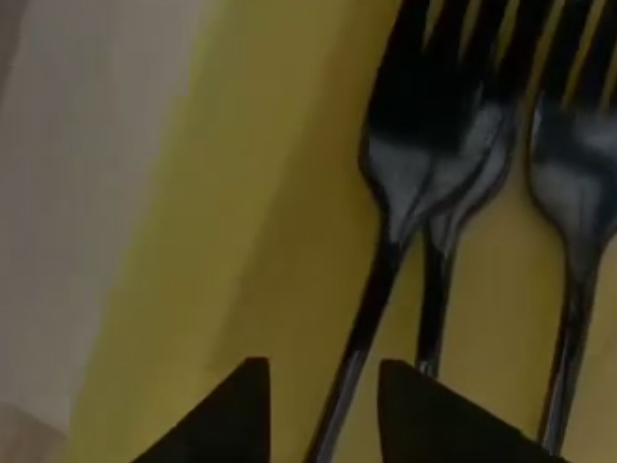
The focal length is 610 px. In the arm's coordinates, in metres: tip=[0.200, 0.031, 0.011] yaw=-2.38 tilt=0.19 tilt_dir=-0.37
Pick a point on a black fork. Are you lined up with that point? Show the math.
Black fork: pixel (325, 435)
Going straight down, the gripper lands at: (339, 354)
Gap right in the image ≈ -0.003 m
Gap up in the image ≈ -0.021 m
Image right, in the arm's axes = (cos(yaw), sin(yaw)) = (cos(-2.38), sin(-2.38)) = (-0.724, -0.690)
Image up, in the arm's axes = (-sin(yaw), cos(yaw)) = (0.690, -0.724)
Move = gap right * image right + gap up * image up = -0.003 * (-0.724, -0.690) + (-0.021) * (0.690, -0.724) = (-0.012, 0.017) m
Target = tip + move = (0.200, 0.031) + (-0.012, 0.017) = (0.188, 0.048) m
Length of the move = sqrt((-0.012)^2 + 0.017^2) = 0.021 m
Lined up (within 0.02 m)? 0.021 >= 0.02, so no
